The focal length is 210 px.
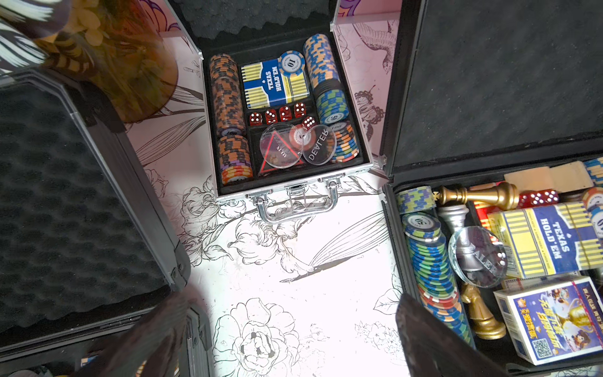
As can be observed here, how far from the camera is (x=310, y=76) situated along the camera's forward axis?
302 mm

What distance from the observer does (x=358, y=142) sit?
276mm

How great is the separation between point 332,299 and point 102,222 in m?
0.26

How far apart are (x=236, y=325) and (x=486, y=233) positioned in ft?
1.00

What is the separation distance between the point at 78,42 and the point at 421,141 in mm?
375

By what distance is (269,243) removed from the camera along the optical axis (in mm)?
279

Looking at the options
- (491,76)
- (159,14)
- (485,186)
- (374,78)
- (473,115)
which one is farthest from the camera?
(159,14)

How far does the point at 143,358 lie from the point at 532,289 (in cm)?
33.5

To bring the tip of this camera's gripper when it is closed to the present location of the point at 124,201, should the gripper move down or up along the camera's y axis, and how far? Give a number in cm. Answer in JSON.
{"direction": "up", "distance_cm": 3.8}

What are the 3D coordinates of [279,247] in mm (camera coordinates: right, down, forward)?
(-16, 77, 277)

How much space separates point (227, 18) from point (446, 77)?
269mm

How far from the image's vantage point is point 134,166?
0.19 m

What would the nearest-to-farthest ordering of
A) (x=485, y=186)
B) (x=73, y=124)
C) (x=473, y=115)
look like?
1. (x=73, y=124)
2. (x=473, y=115)
3. (x=485, y=186)

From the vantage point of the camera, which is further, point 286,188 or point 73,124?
point 286,188

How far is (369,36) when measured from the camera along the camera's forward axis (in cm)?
34.1

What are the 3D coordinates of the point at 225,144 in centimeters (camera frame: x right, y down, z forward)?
(-8.2, -4.8, 26.5)

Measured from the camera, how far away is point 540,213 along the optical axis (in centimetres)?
23.1

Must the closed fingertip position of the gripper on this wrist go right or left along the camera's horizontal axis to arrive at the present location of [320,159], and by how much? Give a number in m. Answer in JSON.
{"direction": "right", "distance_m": 0.038}

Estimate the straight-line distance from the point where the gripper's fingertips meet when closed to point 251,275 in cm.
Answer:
19.2

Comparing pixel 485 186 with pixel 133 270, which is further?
pixel 485 186

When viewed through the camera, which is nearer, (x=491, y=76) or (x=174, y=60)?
(x=491, y=76)

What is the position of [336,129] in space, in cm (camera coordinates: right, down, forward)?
(5.8, -6.7, 27.3)

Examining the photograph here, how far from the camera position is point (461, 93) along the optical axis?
0.21 m

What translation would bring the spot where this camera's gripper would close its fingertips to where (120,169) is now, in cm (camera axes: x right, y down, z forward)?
(-13.7, -6.2, 7.5)

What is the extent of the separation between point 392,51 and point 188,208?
1.247ft

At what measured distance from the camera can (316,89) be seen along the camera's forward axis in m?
0.29

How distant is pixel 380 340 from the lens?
0.819 ft
